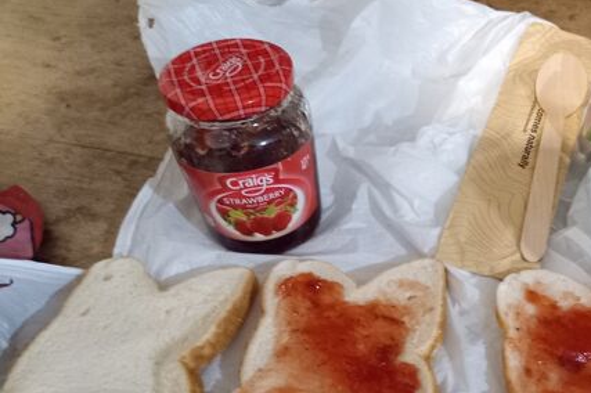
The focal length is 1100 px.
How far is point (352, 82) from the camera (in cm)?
68.3
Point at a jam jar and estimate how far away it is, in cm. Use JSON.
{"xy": [245, 144], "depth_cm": 57.1}
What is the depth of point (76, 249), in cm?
62.5
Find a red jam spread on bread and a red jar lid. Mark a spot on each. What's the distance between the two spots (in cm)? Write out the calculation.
Red jam spread on bread: at (332, 356), depth ~ 55.2 cm
Red jar lid: at (227, 79), depth ~ 54.3 cm
Gap across the image ~ 14.6 cm
Depth gap = 55.2 - 54.3 = 0.9 cm
Total distance = sqrt(gap across the image**2 + depth gap**2) = sqrt(14.6**2 + 0.9**2) = 14.6 cm
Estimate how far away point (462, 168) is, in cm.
65.2
